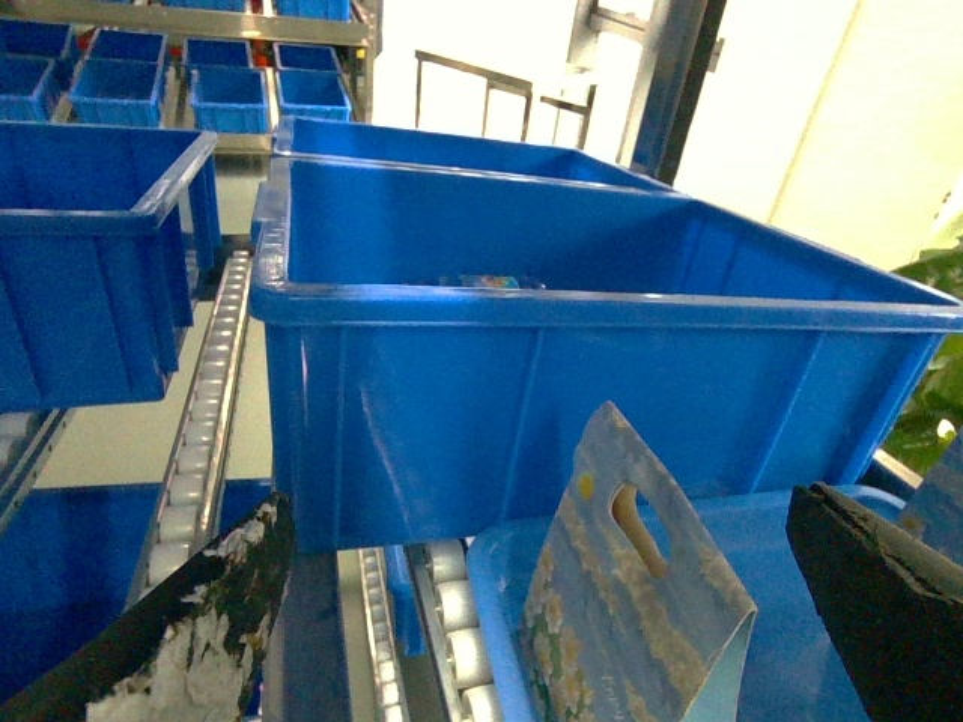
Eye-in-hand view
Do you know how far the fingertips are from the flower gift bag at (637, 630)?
about 159 mm

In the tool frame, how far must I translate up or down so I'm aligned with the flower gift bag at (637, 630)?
down: 133 mm

